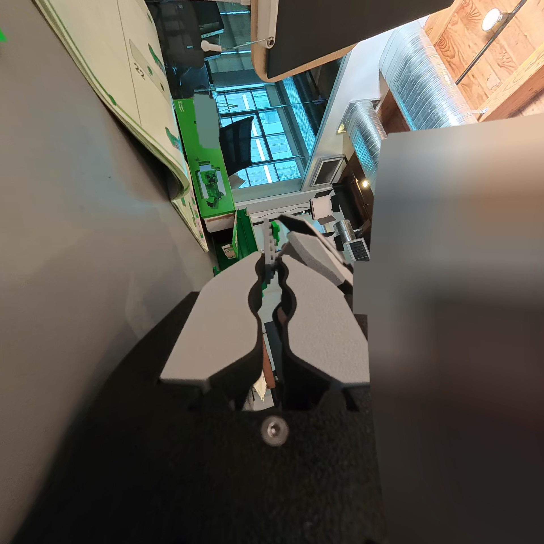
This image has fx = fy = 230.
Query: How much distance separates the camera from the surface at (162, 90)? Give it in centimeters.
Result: 20.0 cm
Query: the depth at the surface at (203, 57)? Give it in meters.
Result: 2.927 m
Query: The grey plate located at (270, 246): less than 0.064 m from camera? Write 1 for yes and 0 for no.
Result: 0
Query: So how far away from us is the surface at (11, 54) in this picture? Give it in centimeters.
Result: 6.7 cm
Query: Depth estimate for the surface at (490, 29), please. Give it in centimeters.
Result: 208.2 cm
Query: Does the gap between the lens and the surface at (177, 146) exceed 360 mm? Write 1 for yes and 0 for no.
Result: 0
